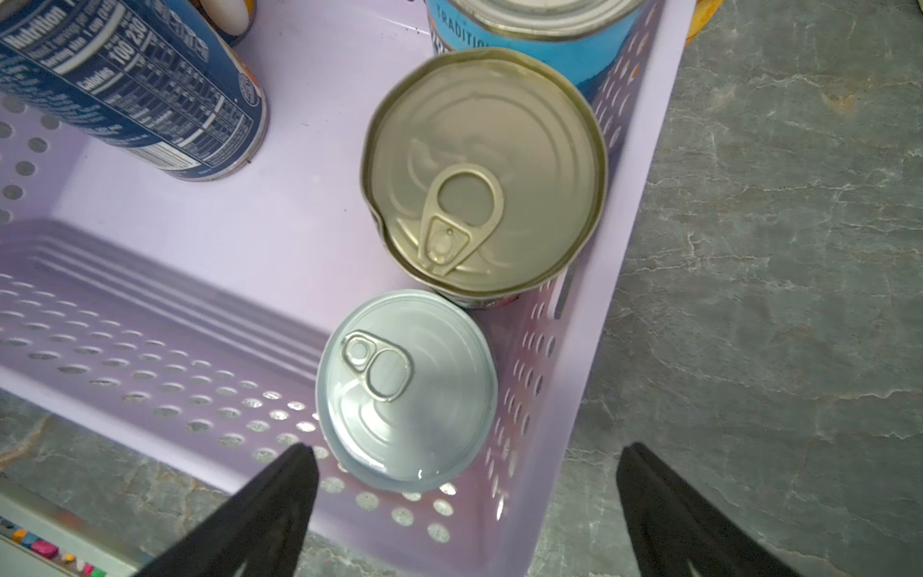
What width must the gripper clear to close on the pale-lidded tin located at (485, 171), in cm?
For the pale-lidded tin located at (485, 171), the width is 7.3 cm.
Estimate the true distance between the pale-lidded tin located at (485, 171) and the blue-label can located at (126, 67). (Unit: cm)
The estimated distance from the blue-label can located at (126, 67) to the pale-lidded tin located at (485, 171) is 16.4 cm.
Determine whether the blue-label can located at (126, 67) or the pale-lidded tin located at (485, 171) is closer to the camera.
Between the pale-lidded tin located at (485, 171) and the blue-label can located at (126, 67), the nearer to the camera turns out to be the pale-lidded tin.
